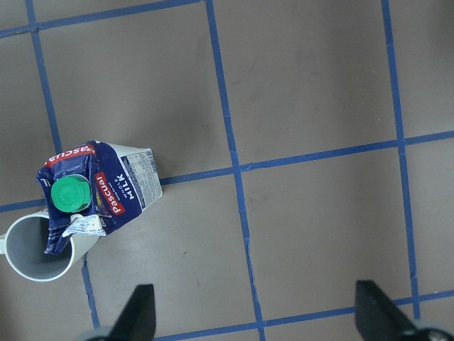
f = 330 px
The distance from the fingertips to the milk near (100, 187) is 7.8 in.
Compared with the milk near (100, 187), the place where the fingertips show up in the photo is lower.
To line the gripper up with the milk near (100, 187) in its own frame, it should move 5.2 in to the left and 1.1 in up.
